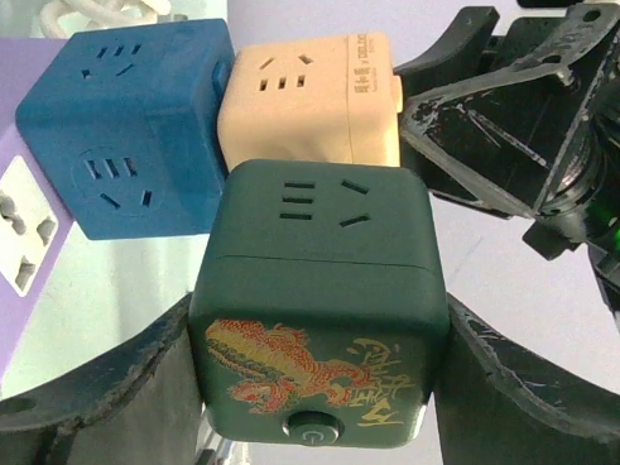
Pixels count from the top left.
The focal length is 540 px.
Can you tell how much farther the camera is from pixel (378,48) than from pixel (330,264)? In centimetres, please. A rough figure will do. Just the number. -> 7
How much deeper does pixel (208,180) sit in the image than pixel (274,286)? In centimetres, please. A rough figure will do. Just the number. -> 7
does the camera sit more than 30 centimetres from pixel (225,322) -> no
